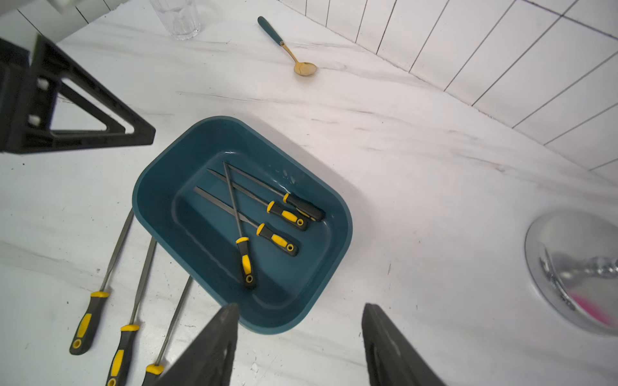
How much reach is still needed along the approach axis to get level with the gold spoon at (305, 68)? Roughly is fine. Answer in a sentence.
Along the tool axis, the gold spoon at (305, 68) sits beyond the tool tip by 41 cm.
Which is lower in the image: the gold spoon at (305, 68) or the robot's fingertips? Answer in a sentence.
In the image, the robot's fingertips appear lower than the gold spoon at (305, 68).
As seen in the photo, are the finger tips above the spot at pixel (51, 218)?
No.
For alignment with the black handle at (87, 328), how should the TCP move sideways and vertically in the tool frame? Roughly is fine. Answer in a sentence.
The alignment correction needed for the black handle at (87, 328) in the tool frame is 25 cm to the left and 15 cm down.
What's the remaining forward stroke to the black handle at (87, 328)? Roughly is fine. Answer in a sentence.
Along the tool axis, the black handle at (87, 328) sits beyond the tool tip by 9 cm.
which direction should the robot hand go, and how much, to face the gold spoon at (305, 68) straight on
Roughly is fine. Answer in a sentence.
Aiming the tool tip at the gold spoon at (305, 68) without moving forward requires 0 cm to the right and 10 cm up.
